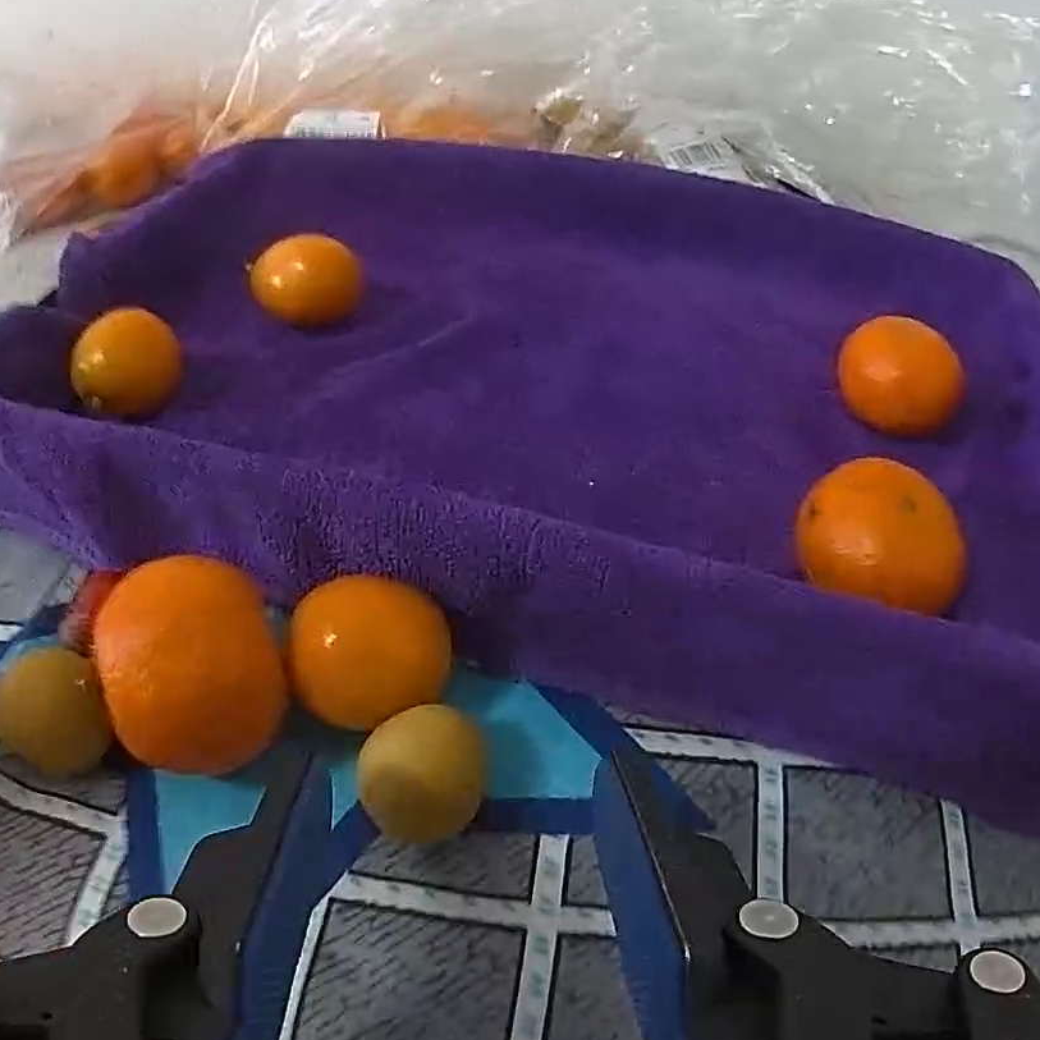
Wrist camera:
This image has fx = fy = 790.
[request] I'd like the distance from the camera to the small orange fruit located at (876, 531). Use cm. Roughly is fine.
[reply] About 15 centimeters.
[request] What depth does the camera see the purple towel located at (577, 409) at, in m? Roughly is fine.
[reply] It's about 0.22 meters away.
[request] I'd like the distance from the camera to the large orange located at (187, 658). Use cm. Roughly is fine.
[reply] Depth: 13 centimeters.
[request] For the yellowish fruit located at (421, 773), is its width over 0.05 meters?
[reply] No.
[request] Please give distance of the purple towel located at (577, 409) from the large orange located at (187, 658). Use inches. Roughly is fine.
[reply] Close to 5 inches.
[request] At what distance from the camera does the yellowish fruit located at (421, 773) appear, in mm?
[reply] The camera is 133 millimeters from the yellowish fruit located at (421, 773).
